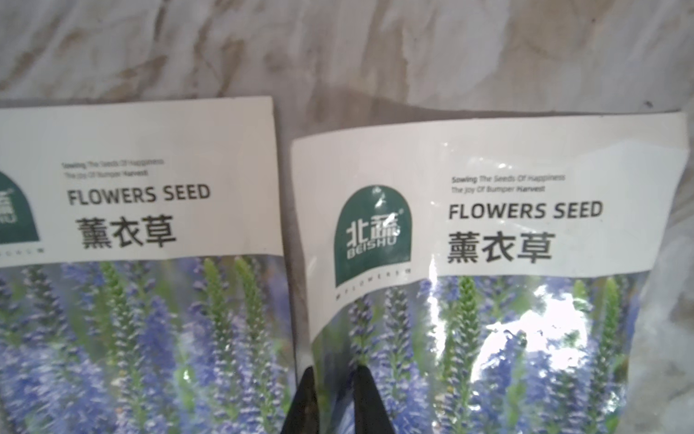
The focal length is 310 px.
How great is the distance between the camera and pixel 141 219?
9.1 cm

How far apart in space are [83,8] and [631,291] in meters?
0.175

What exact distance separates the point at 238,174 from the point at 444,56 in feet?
0.211

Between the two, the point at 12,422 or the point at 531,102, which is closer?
the point at 531,102

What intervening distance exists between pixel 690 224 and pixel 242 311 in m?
0.137

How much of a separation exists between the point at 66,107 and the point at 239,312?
2.89 inches

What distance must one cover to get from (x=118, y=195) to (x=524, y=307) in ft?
0.415

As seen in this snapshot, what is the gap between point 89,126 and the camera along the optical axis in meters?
0.084

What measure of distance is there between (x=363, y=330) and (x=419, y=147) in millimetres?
55

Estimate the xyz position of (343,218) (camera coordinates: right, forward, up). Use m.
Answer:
(-0.001, 0.088, 0.000)

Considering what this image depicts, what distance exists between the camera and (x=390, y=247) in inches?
3.59

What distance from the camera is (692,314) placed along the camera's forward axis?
0.328 feet

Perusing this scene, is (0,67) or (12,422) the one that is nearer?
(0,67)

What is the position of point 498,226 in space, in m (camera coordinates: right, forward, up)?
(0.044, 0.090, -0.002)

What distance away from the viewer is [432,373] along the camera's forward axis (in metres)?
0.105

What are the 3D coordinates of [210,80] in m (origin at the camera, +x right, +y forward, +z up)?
(-0.038, 0.083, 0.035)

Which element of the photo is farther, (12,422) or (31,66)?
(12,422)

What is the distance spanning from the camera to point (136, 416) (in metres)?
0.109

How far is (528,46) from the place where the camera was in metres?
0.081

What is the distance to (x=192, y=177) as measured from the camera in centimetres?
8.8

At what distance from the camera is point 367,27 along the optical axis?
8.0cm
